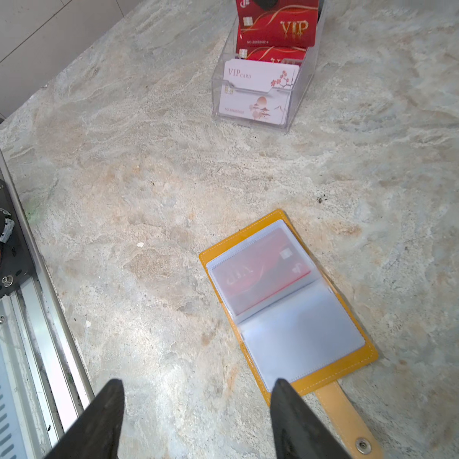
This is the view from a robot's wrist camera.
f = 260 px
Would moving the gripper 0.39 metres in its pointing direction leave it still before the red credit card near [269, 265]?
No.

In image terms, is the red credit card near [269, 265] left of the end effector?
No.

